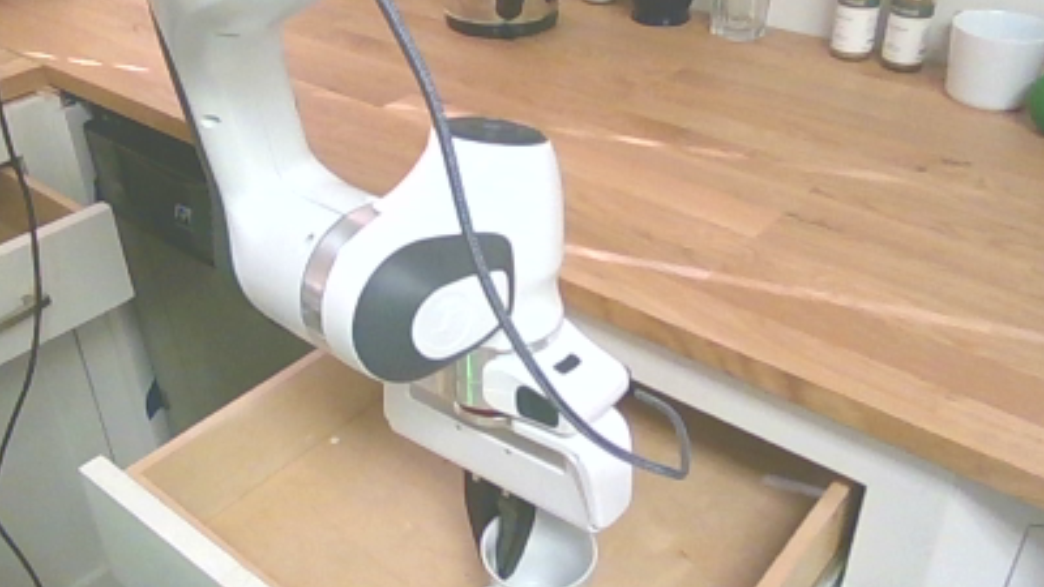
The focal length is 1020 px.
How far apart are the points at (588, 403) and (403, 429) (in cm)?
18.4
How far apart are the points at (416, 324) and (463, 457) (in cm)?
20.2
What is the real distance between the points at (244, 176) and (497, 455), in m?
0.25
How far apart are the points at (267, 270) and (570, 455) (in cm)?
21.4
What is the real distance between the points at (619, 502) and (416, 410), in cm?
16.5
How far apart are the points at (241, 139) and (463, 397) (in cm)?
21.2
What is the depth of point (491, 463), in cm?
69.2
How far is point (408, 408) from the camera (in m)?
0.74
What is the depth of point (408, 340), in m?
0.54
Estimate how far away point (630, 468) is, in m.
0.65
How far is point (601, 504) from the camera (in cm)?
63.4
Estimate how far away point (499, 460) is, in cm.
68.5
